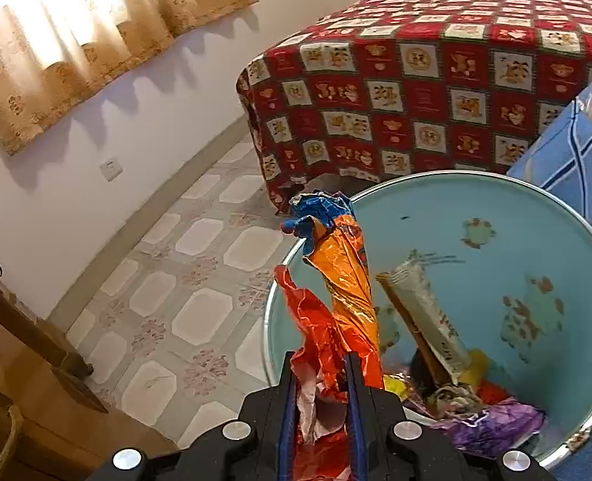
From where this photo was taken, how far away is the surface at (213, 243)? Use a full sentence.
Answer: In this image, the depth of the surface at (213, 243) is roughly 132.8cm.
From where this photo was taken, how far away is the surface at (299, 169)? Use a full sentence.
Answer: In this image, the depth of the surface at (299, 169) is roughly 107.5cm.
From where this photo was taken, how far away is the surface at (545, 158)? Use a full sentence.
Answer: In this image, the depth of the surface at (545, 158) is roughly 29.8cm.
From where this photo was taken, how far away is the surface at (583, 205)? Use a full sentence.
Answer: In this image, the depth of the surface at (583, 205) is roughly 22.3cm.
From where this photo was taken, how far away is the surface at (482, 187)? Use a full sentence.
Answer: In this image, the depth of the surface at (482, 187) is roughly 23.9cm.
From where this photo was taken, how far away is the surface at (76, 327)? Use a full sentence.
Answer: In this image, the depth of the surface at (76, 327) is roughly 126.9cm.
